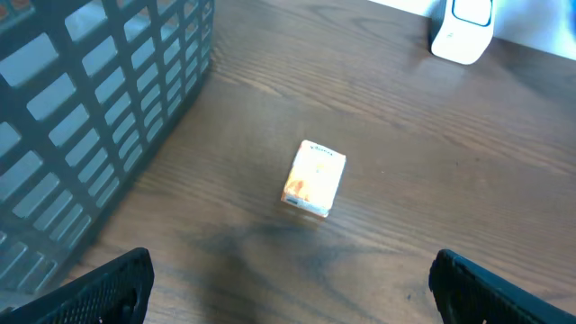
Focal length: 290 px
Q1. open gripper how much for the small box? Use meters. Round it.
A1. I'd put it at 0.05m.

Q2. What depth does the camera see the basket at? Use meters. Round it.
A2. It's about 0.17m away.

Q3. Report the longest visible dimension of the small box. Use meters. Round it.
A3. It comes to about 0.08m.

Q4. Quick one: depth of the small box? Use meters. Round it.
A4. Maybe 0.31m.

